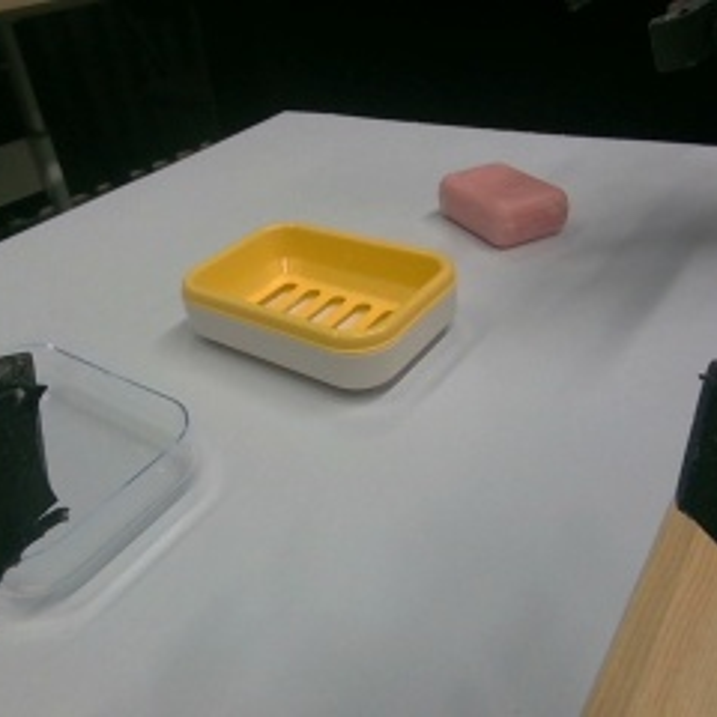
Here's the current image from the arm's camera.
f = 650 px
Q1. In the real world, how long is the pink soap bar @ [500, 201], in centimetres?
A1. 8.4 centimetres.

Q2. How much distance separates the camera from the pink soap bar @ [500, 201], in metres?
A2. 0.404 metres.

